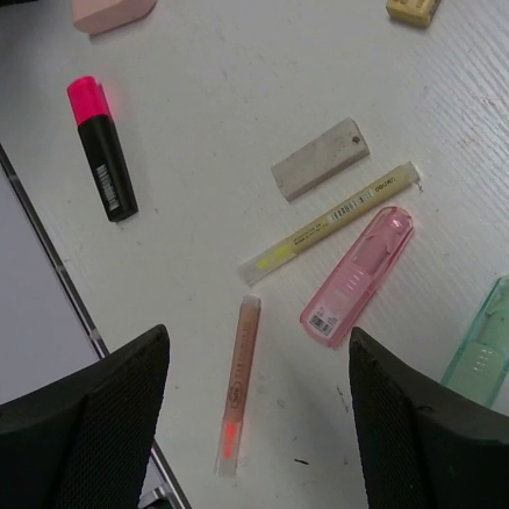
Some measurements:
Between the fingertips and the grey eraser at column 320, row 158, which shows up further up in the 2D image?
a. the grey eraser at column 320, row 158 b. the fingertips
a. the grey eraser at column 320, row 158
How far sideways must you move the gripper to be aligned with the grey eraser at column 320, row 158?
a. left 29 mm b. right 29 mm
b. right 29 mm
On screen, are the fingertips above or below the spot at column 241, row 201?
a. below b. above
a. below
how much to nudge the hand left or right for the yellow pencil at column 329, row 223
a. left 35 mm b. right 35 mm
b. right 35 mm
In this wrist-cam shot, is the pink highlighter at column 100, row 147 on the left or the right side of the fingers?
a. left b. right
a. left
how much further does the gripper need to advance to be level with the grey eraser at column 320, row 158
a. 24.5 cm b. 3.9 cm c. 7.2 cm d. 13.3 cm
d. 13.3 cm
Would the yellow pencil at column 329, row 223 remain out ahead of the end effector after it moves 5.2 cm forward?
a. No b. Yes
b. Yes
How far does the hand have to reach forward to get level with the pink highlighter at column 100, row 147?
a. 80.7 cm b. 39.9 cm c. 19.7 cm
c. 19.7 cm
